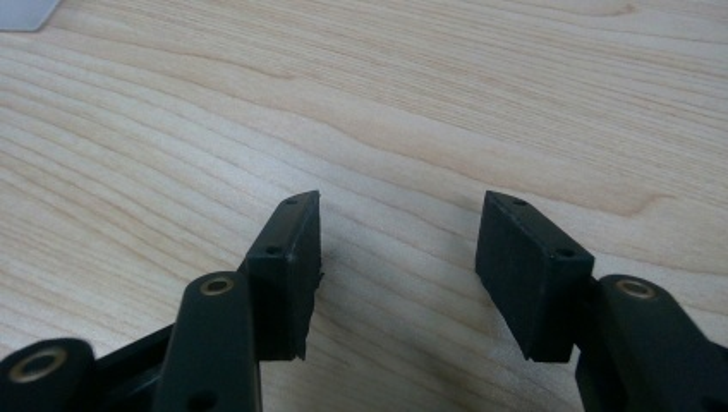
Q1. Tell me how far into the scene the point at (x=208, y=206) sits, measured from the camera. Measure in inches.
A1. ~4.7 in

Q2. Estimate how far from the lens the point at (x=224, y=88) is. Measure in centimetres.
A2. ~14.3 cm

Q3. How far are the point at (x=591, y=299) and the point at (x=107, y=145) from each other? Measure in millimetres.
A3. ~151 mm

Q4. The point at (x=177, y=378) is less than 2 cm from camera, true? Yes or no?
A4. no

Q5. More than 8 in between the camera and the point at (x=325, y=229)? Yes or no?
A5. no

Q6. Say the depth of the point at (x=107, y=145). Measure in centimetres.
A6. ~13.1 cm

